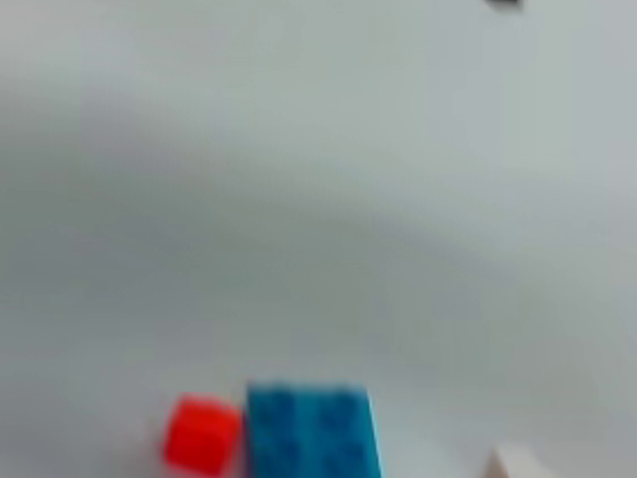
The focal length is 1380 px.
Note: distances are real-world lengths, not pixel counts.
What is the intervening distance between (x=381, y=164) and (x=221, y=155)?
5.0cm

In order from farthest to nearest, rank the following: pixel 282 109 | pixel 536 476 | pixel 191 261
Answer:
pixel 282 109
pixel 191 261
pixel 536 476

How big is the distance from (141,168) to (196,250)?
37 mm

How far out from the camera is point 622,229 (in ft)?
1.390

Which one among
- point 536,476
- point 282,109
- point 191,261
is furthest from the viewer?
point 282,109

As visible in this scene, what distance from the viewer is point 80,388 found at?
34.3cm

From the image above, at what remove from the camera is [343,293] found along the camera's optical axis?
384 mm

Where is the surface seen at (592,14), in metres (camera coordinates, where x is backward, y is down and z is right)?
(-0.511, -0.080, 0.098)

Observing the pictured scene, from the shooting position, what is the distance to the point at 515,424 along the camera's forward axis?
360 millimetres

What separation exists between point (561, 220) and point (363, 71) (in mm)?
86

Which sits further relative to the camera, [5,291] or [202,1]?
[202,1]

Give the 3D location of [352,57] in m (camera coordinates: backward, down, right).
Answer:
(-0.468, -0.061, 0.011)

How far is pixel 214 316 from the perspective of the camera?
1.211ft

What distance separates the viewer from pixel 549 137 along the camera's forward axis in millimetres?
452

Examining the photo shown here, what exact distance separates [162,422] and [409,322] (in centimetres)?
7.9

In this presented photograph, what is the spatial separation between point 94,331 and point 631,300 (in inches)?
6.07

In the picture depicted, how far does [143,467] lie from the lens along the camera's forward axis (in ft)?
1.078

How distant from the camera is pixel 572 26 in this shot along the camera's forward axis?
1.648ft

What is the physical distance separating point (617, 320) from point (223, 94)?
5.56 inches

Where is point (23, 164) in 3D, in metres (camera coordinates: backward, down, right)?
(-0.401, -0.022, -0.086)

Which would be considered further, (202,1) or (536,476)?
(202,1)

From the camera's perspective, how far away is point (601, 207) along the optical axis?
16.95 inches
